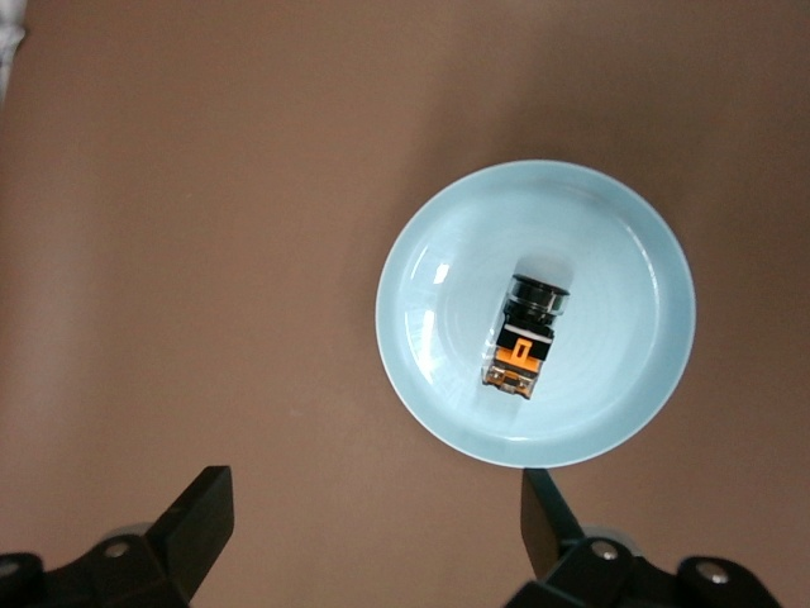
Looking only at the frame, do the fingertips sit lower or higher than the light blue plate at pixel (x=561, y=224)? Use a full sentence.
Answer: In the frame, the fingertips appear lower than the light blue plate at pixel (x=561, y=224).
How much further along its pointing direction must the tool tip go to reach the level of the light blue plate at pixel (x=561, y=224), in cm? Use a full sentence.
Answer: Looking down the gripper's axis, the fingertips are behind the light blue plate at pixel (x=561, y=224) by 13.5 cm.
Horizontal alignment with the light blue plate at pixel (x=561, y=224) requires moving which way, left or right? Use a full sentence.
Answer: To bring the tool in line with the light blue plate at pixel (x=561, y=224), nudge it right.
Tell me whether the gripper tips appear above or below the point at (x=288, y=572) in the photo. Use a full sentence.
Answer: In the photo, the gripper tips are above the point at (x=288, y=572).
